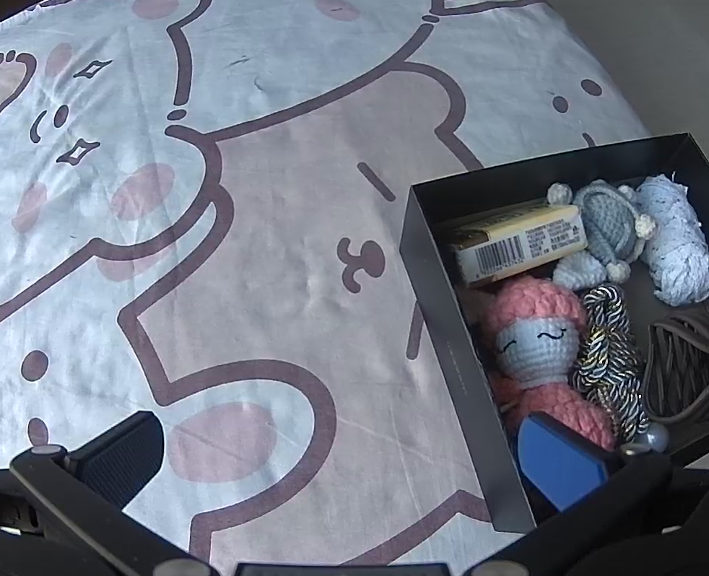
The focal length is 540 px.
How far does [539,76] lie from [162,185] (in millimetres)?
306

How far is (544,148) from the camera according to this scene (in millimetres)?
367

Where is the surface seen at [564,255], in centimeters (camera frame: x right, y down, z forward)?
(11.3, -1.8, 27.6)

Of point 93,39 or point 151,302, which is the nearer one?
point 151,302

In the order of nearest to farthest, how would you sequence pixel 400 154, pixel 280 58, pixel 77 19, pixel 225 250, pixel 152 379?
1. pixel 152 379
2. pixel 225 250
3. pixel 400 154
4. pixel 280 58
5. pixel 77 19

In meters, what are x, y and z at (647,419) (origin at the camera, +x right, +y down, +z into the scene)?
(0.159, 0.071, 0.255)

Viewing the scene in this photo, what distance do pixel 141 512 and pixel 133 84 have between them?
0.329 m

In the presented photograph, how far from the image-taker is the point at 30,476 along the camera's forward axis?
7.5 cm

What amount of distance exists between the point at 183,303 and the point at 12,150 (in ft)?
0.754

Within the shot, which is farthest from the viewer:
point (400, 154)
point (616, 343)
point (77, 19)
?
point (77, 19)

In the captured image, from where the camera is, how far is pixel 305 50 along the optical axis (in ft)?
1.338

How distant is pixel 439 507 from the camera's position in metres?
0.270

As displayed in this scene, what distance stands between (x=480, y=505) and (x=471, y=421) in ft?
0.168

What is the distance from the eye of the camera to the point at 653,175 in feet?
1.080

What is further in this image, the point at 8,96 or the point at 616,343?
the point at 8,96

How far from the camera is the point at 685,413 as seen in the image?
23.8cm

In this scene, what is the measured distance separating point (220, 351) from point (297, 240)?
0.084 m

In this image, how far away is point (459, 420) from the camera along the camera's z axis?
0.949 ft

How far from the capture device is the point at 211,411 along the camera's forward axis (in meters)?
0.289

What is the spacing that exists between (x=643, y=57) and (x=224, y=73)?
0.629 m

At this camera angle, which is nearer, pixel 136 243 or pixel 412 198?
pixel 412 198

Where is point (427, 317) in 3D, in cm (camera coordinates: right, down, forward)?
(4.1, 1.7, 30.3)

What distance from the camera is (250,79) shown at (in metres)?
0.394
